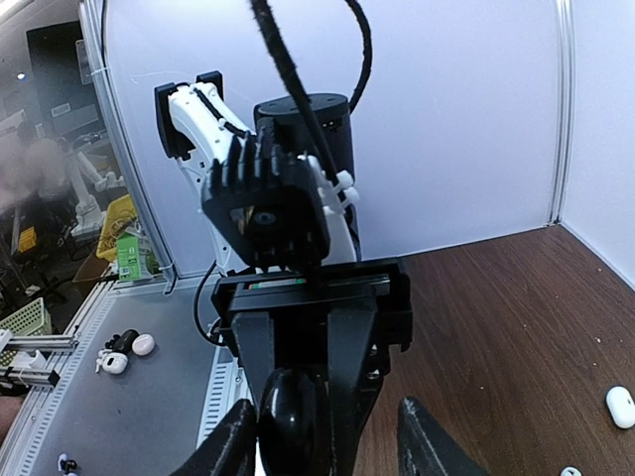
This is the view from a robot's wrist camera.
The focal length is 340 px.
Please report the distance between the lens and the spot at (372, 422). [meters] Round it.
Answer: 0.41
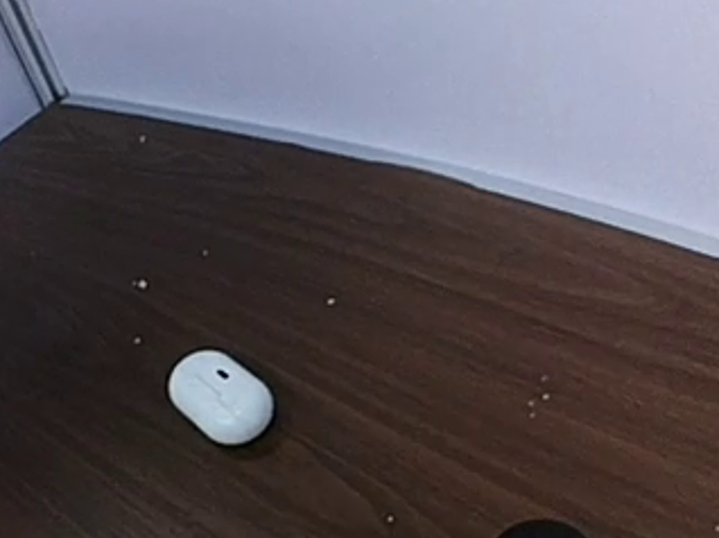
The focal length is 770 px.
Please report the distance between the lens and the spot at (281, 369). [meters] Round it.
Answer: 0.42
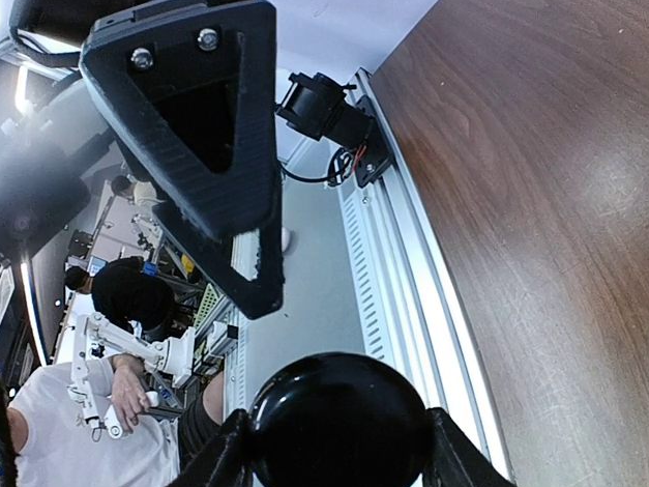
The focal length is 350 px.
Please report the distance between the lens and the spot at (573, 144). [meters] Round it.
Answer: 0.24
